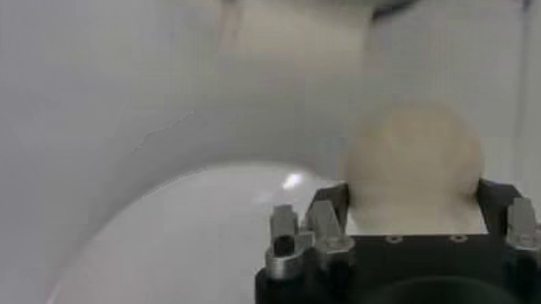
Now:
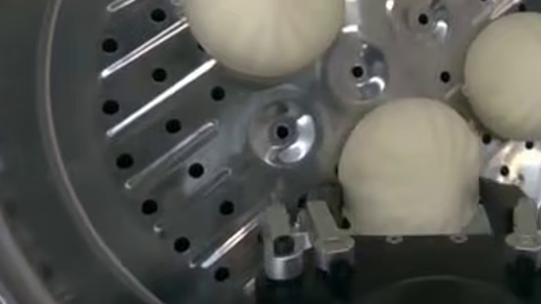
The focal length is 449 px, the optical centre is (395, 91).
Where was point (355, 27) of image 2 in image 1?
out of view
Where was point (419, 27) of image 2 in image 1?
out of view
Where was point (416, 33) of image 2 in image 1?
out of view
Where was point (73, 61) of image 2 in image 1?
out of view
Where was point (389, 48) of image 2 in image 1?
out of view
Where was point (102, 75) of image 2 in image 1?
out of view
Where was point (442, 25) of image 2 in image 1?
out of view
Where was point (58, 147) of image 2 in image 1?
out of view
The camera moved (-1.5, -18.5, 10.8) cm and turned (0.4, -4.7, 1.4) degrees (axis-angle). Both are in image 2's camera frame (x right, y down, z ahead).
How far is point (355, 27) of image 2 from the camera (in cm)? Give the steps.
In image 1: out of view, so can't triangulate
Estimated depth ≈ 24.9 cm
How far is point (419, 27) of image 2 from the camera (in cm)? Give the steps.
In image 1: out of view, so can't triangulate
Estimated depth ≈ 26.3 cm
